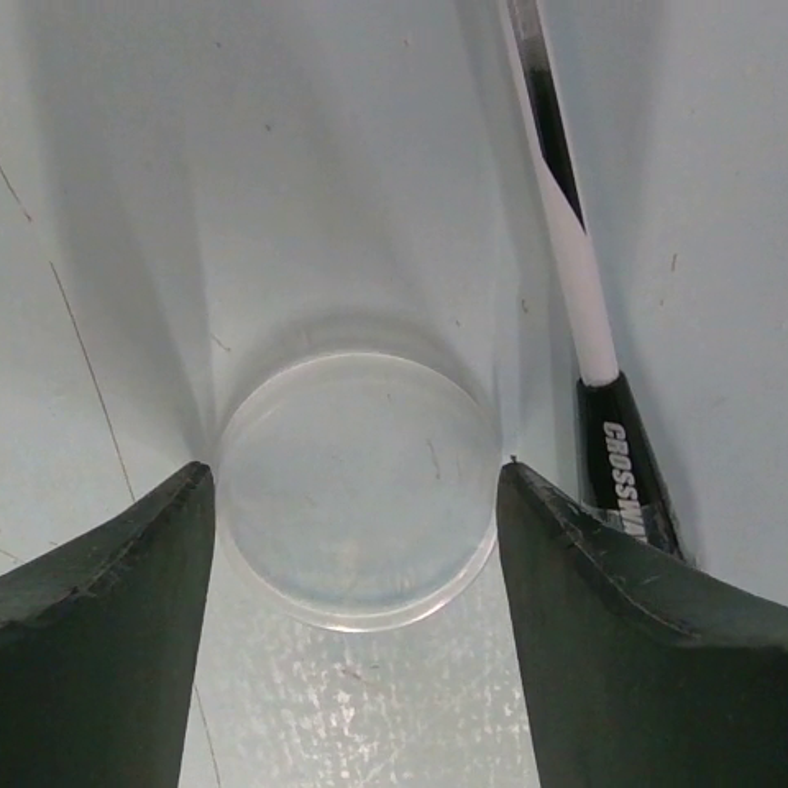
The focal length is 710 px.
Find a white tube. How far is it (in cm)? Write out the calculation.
Pixel: (577, 266)
Edge pixels: (558, 185), (603, 382)
Size in the image = √((603 - 558)² + (382 - 185)²) = 202 px
Physical size ≈ 4.2 cm
Distance = focal length · physical size / size in the image = 710 · 4.2 / 202 = 14.8 cm
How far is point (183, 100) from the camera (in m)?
0.13
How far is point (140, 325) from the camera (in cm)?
14.3
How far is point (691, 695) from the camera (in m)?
0.06
